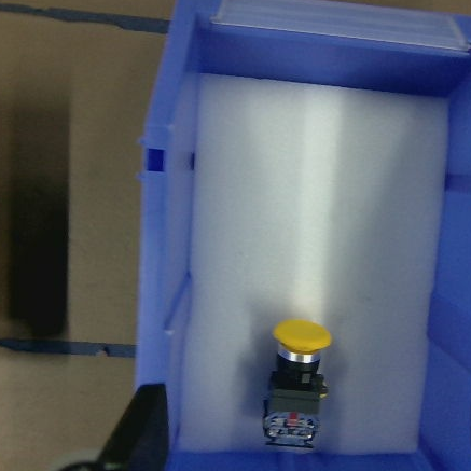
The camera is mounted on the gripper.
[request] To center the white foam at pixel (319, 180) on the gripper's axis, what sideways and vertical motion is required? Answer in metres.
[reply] right 0.015 metres, then up 0.059 metres
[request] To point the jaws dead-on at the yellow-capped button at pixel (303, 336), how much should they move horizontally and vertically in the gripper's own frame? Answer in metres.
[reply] right 0.003 metres, then down 0.041 metres
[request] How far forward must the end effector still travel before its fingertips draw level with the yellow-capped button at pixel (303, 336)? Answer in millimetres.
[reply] approximately 162 millimetres
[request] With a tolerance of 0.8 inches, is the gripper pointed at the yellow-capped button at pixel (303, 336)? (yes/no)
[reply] no
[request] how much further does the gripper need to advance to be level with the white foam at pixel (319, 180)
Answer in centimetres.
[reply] approximately 19.2 centimetres
